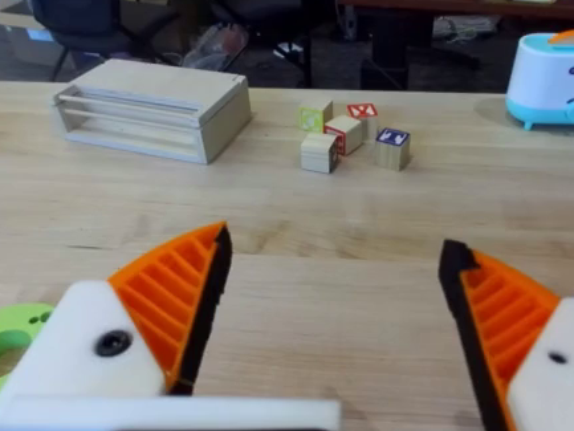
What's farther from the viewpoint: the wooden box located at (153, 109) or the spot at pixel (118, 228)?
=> The wooden box located at (153, 109), I'd say.
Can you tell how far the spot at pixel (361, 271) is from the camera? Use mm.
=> It's about 388 mm away.
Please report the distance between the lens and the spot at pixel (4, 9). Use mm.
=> Approximately 3026 mm.
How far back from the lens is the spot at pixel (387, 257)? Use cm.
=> Depth: 39.6 cm.
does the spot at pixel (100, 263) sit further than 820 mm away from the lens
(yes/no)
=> No.
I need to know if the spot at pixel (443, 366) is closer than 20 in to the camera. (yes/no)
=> Yes.
